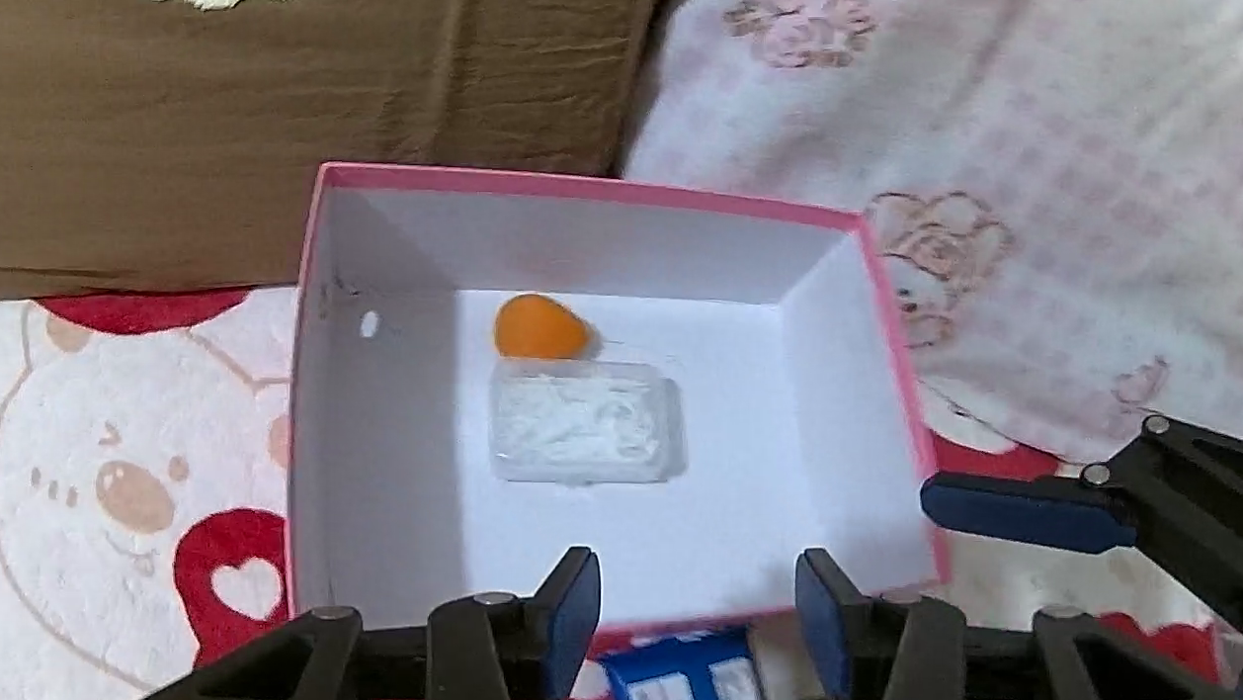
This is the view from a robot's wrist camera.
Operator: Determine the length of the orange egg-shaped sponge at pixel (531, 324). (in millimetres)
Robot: About 50 millimetres
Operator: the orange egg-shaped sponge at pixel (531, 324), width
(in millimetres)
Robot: About 33 millimetres
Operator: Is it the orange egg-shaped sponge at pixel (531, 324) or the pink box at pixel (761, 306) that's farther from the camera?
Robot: The pink box
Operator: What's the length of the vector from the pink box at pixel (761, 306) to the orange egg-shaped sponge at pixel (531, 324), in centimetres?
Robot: About 16.3 centimetres
